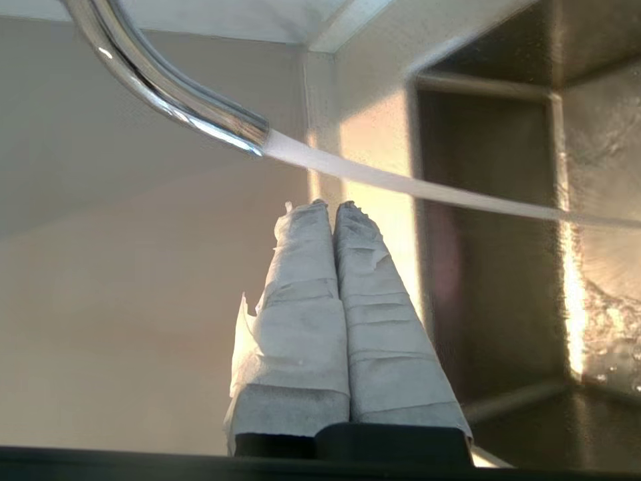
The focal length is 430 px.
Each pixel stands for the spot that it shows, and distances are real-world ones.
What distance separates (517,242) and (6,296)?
0.612 metres

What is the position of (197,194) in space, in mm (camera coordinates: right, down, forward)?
(-161, -61, 550)

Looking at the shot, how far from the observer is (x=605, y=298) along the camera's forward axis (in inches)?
21.14

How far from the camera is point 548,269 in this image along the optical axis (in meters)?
0.576

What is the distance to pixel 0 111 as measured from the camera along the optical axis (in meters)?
0.451

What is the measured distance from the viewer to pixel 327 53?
593 mm

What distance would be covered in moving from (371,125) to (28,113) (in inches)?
15.67

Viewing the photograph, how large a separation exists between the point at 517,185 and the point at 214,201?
38.5 cm

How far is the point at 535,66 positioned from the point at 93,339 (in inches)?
23.38

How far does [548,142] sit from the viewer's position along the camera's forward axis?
1.858 ft

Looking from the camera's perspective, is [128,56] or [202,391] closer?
[128,56]

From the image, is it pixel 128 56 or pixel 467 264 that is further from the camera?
pixel 467 264

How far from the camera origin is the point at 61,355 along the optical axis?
1.577ft

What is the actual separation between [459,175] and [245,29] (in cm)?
32.6

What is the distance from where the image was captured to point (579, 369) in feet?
1.874

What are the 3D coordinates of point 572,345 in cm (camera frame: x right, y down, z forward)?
(32.5, 13.6, 57.8)

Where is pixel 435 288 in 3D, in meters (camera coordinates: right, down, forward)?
(0.129, 0.055, 0.501)

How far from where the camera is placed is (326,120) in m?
0.606

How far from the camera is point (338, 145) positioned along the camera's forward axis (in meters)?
0.594

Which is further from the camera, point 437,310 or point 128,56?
point 437,310

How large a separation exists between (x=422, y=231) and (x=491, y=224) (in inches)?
4.20
